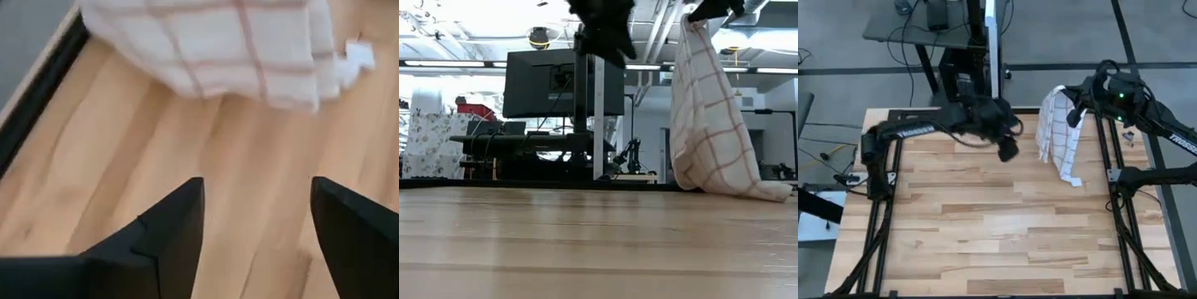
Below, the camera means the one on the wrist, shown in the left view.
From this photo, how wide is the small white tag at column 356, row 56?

33 mm

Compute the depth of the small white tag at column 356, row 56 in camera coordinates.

390 mm

